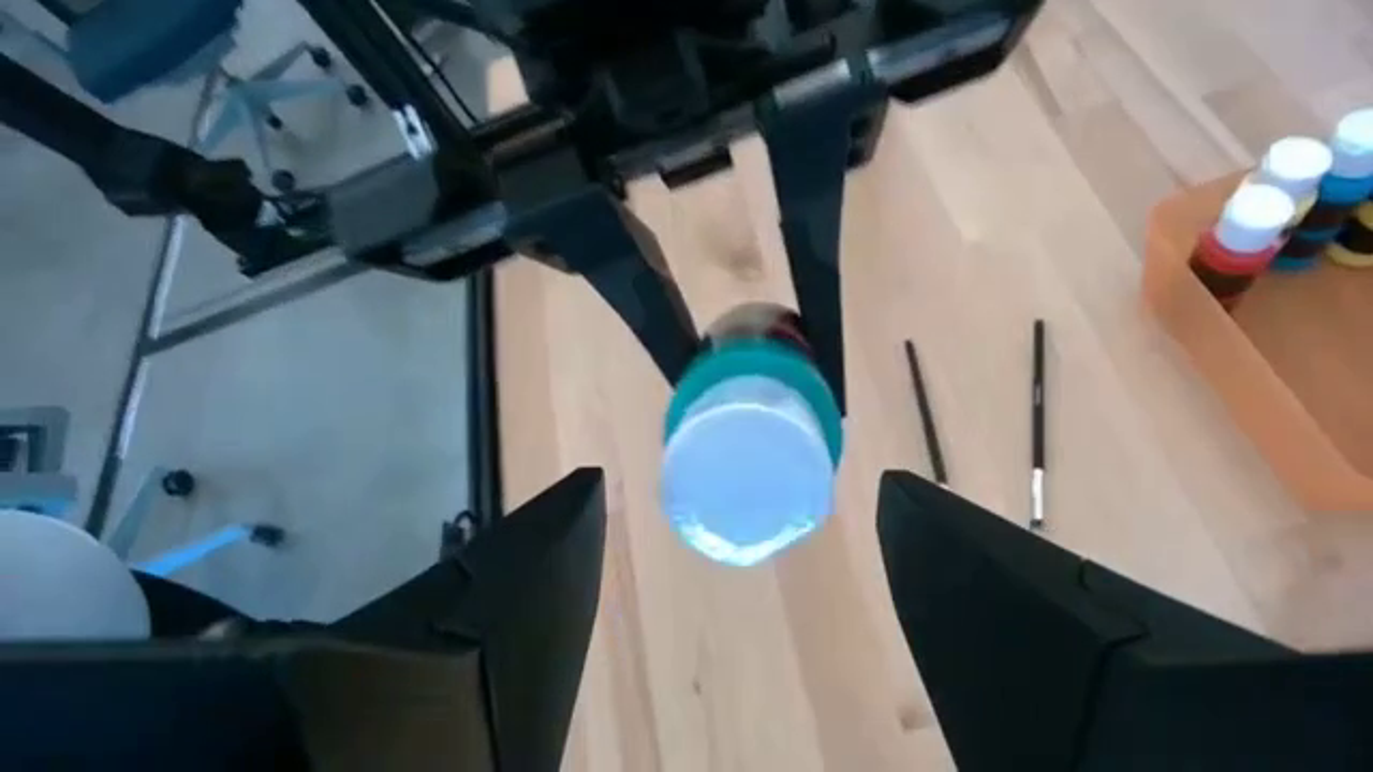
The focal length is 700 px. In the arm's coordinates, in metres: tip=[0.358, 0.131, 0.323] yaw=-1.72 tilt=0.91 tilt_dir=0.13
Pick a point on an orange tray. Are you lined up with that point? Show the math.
Orange tray: pixel (1318, 389)
Going straight down, the gripper lands at: (750, 499)
Offset right in the picture: about 0.247 m
Offset up in the picture: about 0.148 m
Picture right, in the arm's axes = (cos(yaw), sin(yaw)) = (cos(-1.72), sin(-1.72)) = (-0.149, -0.989)
Picture up, in the arm's axes = (-sin(yaw), cos(yaw)) = (0.989, -0.149)
Move = offset right * picture right + offset up * picture up = 0.247 * (-0.149, -0.989) + 0.148 * (0.989, -0.149) = (0.110, -0.266) m
New position = tip + move = (0.358, 0.131) + (0.110, -0.266) = (0.468, -0.135) m
Distance to move = sqrt(0.110^2 + (-0.266)^2) = 0.288 m
Lined up (within 0.02 m)? 0.288 >= 0.02, so no
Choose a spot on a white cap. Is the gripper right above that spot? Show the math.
White cap: pixel (1260, 206)
Going straight down, the gripper lands at: (750, 499)
Offset right in the picture: about 0.209 m
Offset up in the picture: about 0.205 m
Picture right, in the arm's axes = (cos(yaw), sin(yaw)) = (cos(-1.72), sin(-1.72)) = (-0.149, -0.989)
Picture up, in the arm's axes = (-sin(yaw), cos(yaw)) = (0.989, -0.149)
Move = offset right * picture right + offset up * picture up = 0.209 * (-0.149, -0.989) + 0.205 * (0.989, -0.149) = (0.172, -0.237) m
New position = tip + move = (0.358, 0.131) + (0.172, -0.237) = (0.530, -0.106) m
Distance to move = sqrt(0.172^2 + (-0.237)^2) = 0.293 m
Lined up (within 0.02 m)? 0.293 >= 0.02, so no
